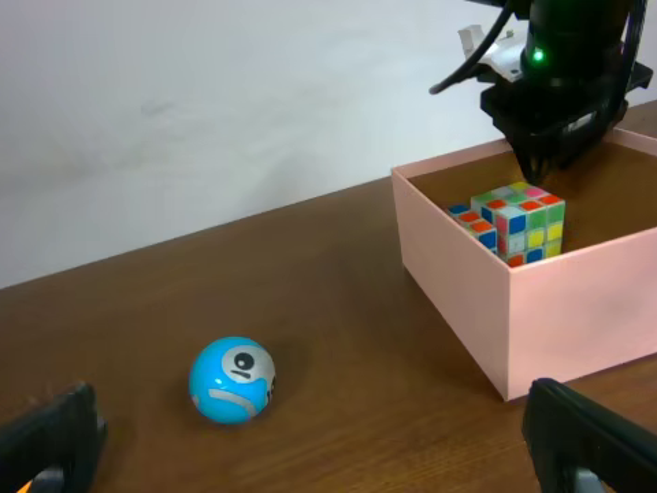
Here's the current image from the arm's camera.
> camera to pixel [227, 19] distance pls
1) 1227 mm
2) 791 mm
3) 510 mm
3
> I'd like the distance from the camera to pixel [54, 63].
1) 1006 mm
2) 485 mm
2
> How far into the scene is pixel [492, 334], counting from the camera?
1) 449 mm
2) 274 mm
2
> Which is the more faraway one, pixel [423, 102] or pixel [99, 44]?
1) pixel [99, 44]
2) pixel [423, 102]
2
